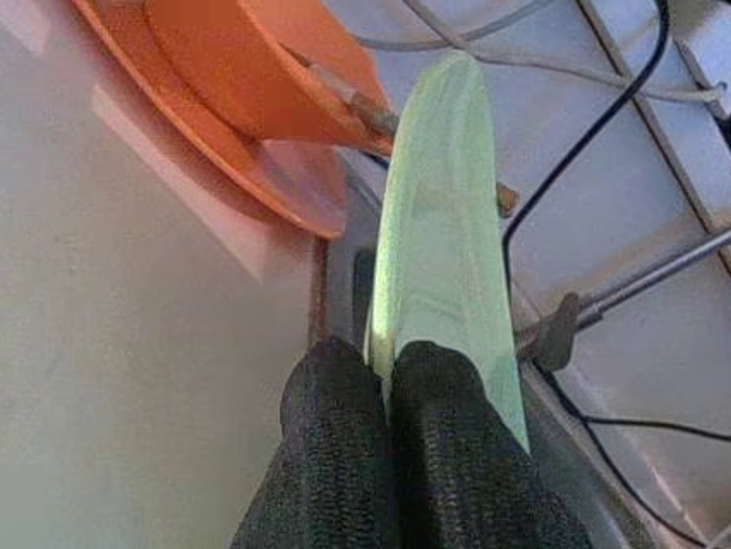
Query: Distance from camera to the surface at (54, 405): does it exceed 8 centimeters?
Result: Yes
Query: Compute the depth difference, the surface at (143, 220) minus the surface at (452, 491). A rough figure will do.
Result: The surface at (143, 220) is farther by 17 centimeters.
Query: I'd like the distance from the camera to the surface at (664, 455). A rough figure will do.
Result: 79 centimeters or so.
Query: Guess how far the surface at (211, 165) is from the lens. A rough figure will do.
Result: Maybe 30 centimeters.
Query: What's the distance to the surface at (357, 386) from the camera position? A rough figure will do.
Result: Depth: 8 centimeters.
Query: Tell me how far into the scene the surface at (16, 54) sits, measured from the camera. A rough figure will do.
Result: 23 centimeters from the camera.
